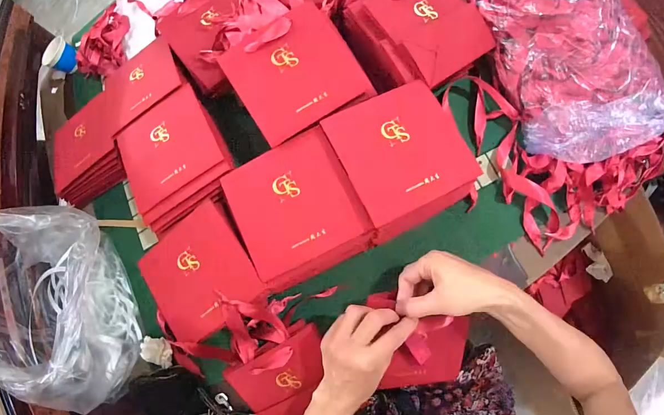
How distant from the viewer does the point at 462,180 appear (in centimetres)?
37.7

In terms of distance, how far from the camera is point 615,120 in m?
0.312

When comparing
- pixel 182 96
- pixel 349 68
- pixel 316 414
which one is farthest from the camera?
pixel 182 96

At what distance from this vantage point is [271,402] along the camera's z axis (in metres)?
0.404

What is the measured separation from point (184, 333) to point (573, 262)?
0.845m

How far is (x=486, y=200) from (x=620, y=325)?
0.696 metres

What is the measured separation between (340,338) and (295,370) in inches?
4.81

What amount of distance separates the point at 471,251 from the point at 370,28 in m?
0.320

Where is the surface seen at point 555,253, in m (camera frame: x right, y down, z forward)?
(0.316, 0.059, 0.410)

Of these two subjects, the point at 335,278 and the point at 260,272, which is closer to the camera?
the point at 260,272

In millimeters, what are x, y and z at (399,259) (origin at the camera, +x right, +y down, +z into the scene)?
(90, 67, 447)

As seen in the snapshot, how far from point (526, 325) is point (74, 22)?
2.424m

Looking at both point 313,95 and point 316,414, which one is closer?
point 316,414

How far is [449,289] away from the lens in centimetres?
33.1

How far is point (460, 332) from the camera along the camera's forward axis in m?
0.404

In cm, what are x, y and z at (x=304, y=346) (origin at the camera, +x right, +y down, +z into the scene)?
(-3.3, 17.1, 40.1)

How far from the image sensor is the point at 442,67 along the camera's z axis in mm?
397

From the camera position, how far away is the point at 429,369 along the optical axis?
40.7 centimetres

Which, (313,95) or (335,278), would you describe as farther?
(335,278)

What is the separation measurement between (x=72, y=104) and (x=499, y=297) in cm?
86.2

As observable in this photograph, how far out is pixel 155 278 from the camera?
407mm

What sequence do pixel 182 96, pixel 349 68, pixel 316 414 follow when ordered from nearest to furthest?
pixel 316 414 → pixel 349 68 → pixel 182 96

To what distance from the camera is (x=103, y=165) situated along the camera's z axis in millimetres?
453
